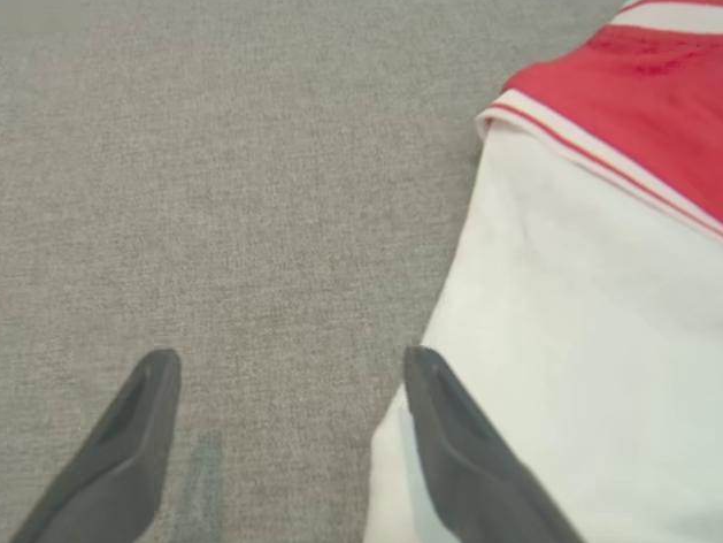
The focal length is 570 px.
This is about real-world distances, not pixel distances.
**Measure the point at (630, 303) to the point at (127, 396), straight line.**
104mm

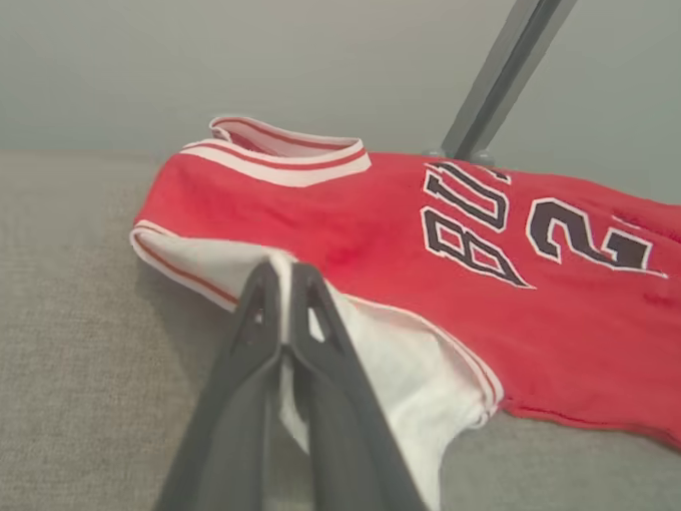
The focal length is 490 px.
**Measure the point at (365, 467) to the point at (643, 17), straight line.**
640mm

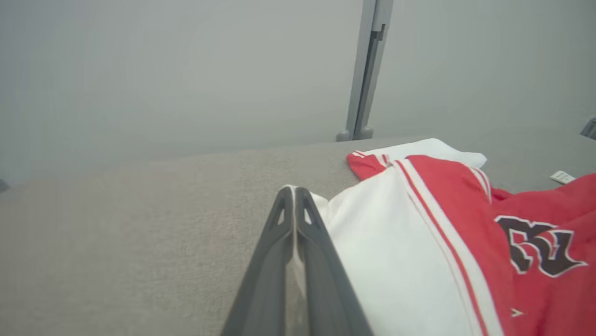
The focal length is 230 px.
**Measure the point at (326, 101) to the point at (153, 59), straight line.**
394mm

